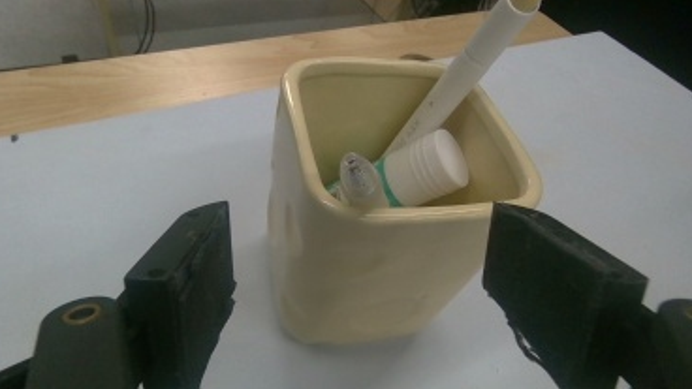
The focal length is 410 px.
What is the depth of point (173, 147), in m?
0.27
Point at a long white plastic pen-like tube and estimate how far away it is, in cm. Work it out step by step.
Pixel: (457, 76)
Edge pixels: (450, 65), (474, 86)
Apparent size = √((474 − 450)² + (86 − 65)²) = 32 px
True size ≈ 1.2 cm
Depth = focal length × true size ÷ apparent size = 410 × 1.2 ÷ 32 = 15.4 cm
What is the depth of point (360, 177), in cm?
10.9
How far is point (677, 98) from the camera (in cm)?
40.8
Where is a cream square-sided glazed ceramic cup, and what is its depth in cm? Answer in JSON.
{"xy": [371, 267], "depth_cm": 13.7}
